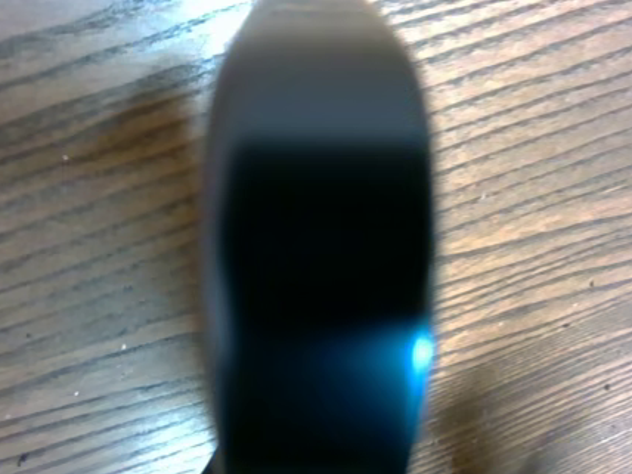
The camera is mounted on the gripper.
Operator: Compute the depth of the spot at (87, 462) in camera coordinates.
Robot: 150 millimetres
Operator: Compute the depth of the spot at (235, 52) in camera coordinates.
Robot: 137 millimetres
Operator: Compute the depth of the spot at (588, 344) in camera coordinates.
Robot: 221 millimetres
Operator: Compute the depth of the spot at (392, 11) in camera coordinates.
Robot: 151 millimetres
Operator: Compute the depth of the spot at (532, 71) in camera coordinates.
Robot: 175 millimetres
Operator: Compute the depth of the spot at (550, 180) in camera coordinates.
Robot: 190 millimetres
